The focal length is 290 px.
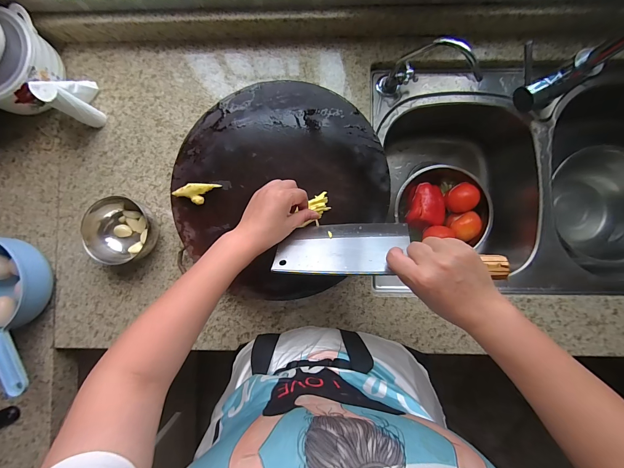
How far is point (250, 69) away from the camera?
0.54 meters

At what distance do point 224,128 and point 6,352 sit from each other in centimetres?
49.9

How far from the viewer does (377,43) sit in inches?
20.90

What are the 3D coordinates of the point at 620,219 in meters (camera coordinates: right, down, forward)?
(0.707, -0.033, 0.662)

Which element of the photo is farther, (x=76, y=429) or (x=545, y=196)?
(x=545, y=196)

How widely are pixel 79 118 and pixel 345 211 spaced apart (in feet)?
1.61

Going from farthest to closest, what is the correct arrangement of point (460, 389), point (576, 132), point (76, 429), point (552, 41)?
1. point (460, 389)
2. point (576, 132)
3. point (552, 41)
4. point (76, 429)

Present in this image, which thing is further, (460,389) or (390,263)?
(460,389)

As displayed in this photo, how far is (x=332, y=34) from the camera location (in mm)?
524

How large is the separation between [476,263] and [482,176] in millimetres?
467

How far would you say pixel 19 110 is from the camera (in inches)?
20.03

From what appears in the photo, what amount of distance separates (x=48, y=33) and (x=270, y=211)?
565 mm

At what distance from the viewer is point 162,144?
541mm

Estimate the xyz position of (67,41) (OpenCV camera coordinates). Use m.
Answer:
(-0.464, -0.364, 0.548)

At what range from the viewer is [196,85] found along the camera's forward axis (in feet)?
1.78

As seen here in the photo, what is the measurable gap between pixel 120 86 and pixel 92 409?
1.809 feet

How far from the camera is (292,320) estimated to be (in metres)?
0.52

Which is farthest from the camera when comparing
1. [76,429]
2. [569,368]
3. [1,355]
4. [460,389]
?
[460,389]

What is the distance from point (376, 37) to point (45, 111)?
628mm

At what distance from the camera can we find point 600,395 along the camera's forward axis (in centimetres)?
26.3

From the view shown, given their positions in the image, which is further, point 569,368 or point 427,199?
point 427,199

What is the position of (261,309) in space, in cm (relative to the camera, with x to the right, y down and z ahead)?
(-9.2, 13.8, 52.4)

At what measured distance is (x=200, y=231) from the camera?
1.606ft
